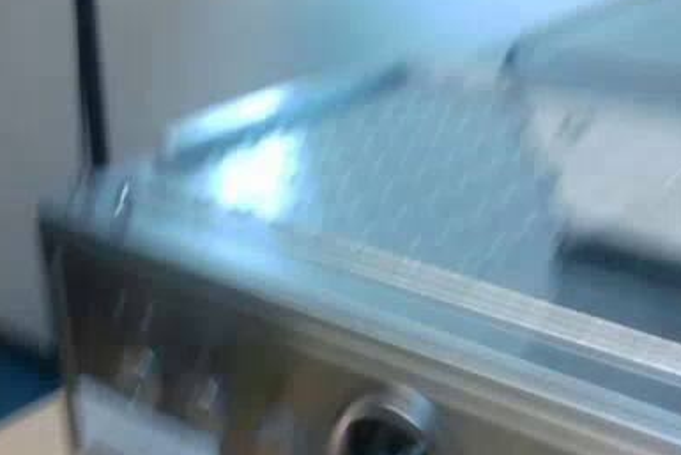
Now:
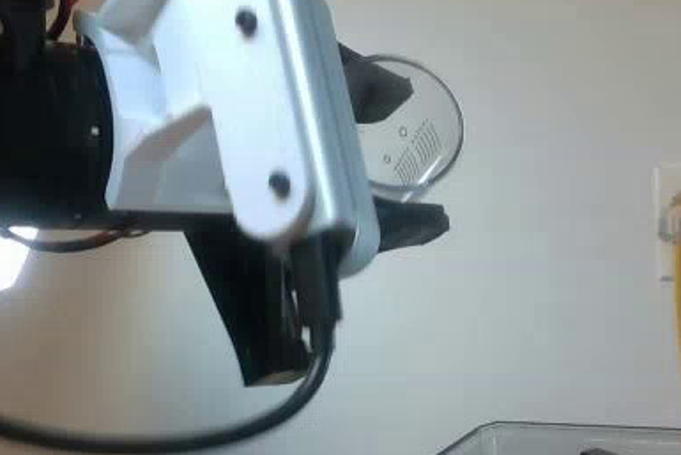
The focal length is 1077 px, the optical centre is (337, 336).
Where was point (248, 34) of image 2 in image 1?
out of view
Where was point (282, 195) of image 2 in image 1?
out of view
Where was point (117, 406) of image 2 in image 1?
out of view
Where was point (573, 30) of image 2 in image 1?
out of view
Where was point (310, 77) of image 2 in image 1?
out of view
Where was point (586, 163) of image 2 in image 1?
out of view
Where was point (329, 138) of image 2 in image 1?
out of view
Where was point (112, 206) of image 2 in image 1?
out of view
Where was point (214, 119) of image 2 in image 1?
out of view
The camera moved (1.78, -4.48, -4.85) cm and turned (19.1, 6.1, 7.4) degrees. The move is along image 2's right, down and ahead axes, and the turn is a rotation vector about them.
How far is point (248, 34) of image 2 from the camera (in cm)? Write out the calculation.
Match in image 1: out of view, so can't triangulate
Depth by eye ≈ 28.3 cm
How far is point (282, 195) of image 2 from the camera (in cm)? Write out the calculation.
Match in image 1: out of view, so can't triangulate
Depth by eye ≈ 27.2 cm
